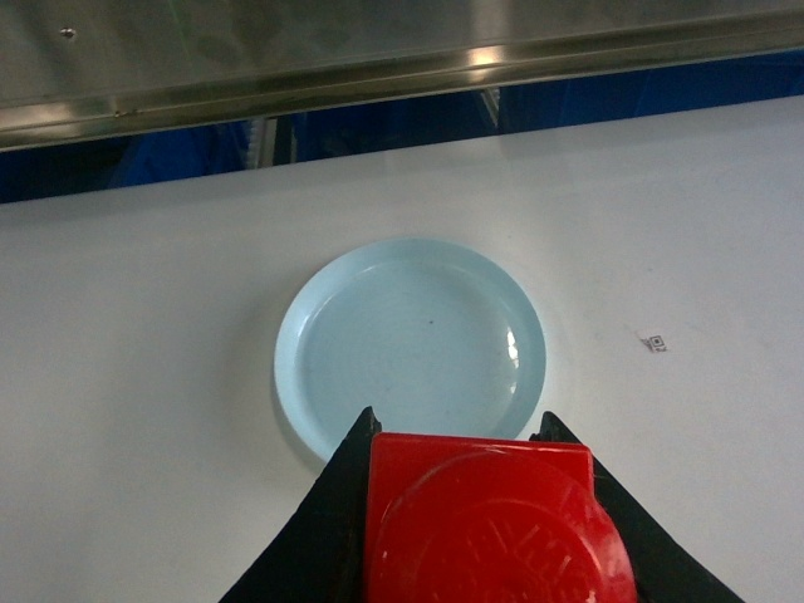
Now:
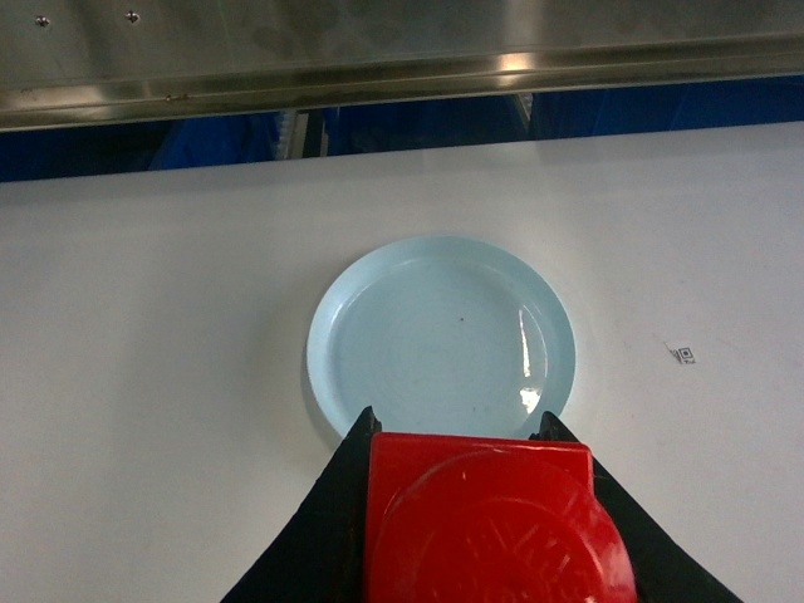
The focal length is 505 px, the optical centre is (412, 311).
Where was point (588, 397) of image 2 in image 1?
[562, 392]
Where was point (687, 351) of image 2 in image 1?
[659, 339]
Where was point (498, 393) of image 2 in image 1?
[470, 395]
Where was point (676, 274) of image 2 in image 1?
[644, 262]
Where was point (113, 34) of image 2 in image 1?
[50, 51]
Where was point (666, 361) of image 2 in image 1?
[638, 350]
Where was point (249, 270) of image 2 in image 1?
[213, 285]
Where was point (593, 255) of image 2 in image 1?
[561, 248]
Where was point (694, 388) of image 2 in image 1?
[666, 376]
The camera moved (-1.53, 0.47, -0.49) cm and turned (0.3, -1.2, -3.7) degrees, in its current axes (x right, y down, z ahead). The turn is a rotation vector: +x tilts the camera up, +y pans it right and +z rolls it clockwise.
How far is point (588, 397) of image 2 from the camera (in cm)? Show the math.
Match in image 1: (562, 392)
Lens distortion: small
Corrected for the turn = (562, 392) rotated by (-0.3, 1.2, 3.7) degrees = (568, 405)
Shift in x = 568 - 588 = -20 px
Pixels from centre = 568 - 412 = 156 px
Depth = (focal length × move right - pixels from centre × move ahead) / shift = (505 × (-1.53) - 156 × (-0.49)) / (-20) = (-772.65 - (-76.44)) / (-20) = -696.21 / (-20) = 34.8 cm
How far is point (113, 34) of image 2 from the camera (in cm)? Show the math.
Match in image 1: (50, 51)
Lens distortion: small
Corrected for the turn = (50, 51) rotated by (-0.3, 1.2, 3.7) degrees = (84, 36)
Shift in x = 84 - 113 = -29 px
Pixels from centre = 84 - 412 = -328 px
Depth = (focal length × move right - pixels from centre × move ahead) / shift = (505 × (-1.53) - (-328) × (-0.49)) / (-29) = (-772.65 - 160.72) / (-29) = -933.37 / (-29) = 32.2 cm
